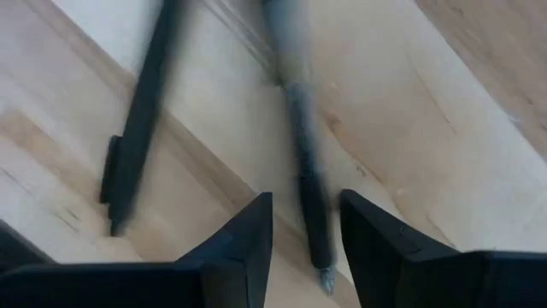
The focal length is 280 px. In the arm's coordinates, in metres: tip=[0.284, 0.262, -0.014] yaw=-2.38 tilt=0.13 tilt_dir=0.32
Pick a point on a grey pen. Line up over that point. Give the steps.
Grey pen: at (303, 162)
Spot straight below the gripper: (303, 203)
Error right in the picture: about 0.000 m
Error up in the picture: about 0.018 m
Picture right, in the arm's axes = (cos(yaw), sin(yaw)) = (cos(-2.38), sin(-2.38)) = (-0.724, -0.690)
Picture up, in the arm's axes = (-sin(yaw), cos(yaw)) = (0.690, -0.724)
Move = error right * picture right + error up * picture up = 0.000 * (-0.724, -0.690) + 0.018 * (0.690, -0.724) = (0.012, -0.013) m
Goal = tip + move = (0.284, 0.262) + (0.012, -0.013) = (0.296, 0.249) m
Length of the move = sqrt(0.012^2 + (-0.013)^2) = 0.018 m
Lined up before moving (within 0.02 m)? 0.018 < 0.02, so yes
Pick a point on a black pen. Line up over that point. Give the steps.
Black pen: at (141, 128)
Spot straight below the gripper: (303, 203)
Error right in the picture: about -0.058 m
Error up in the picture: about 0.029 m
Picture right, in the arm's axes = (cos(yaw), sin(yaw)) = (cos(-2.38), sin(-2.38)) = (-0.724, -0.690)
Picture up, in the arm's axes = (-sin(yaw), cos(yaw)) = (0.690, -0.724)
Move = error right * picture right + error up * picture up = -0.058 * (-0.724, -0.690) + 0.029 * (0.690, -0.724) = (0.062, 0.019) m
Goal = tip + move = (0.284, 0.262) + (0.062, 0.019) = (0.346, 0.281) m
Length of the move = sqrt(0.062^2 + 0.019^2) = 0.065 m
Lined up before moving (within 0.02 m)? 0.065 >= 0.02, so no
